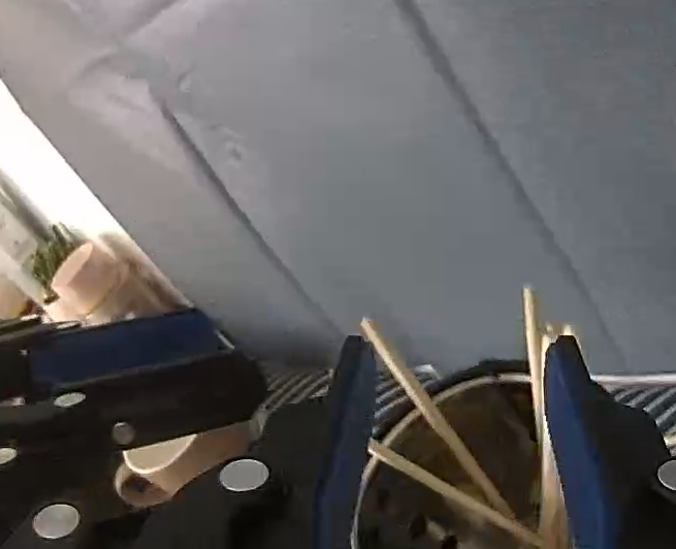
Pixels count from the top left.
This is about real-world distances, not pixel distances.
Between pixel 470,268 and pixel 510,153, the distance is 9.4 cm.
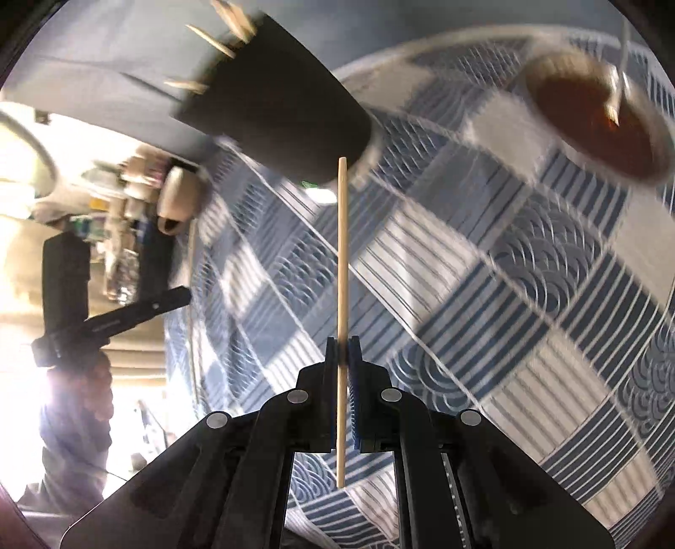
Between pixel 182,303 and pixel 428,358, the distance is 37.4 cm.
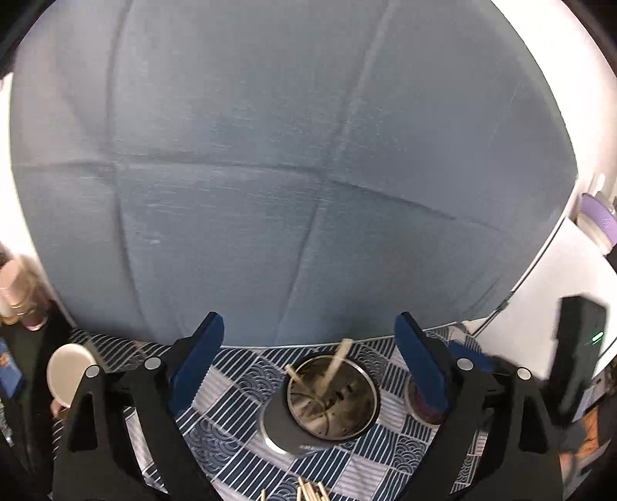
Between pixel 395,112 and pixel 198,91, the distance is 16.2 cm.
